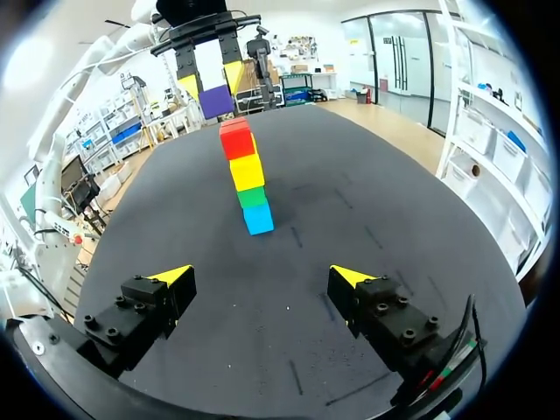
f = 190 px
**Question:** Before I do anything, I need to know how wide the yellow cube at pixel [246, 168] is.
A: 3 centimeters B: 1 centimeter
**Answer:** A

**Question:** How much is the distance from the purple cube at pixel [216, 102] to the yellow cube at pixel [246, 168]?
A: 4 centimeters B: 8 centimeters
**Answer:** B

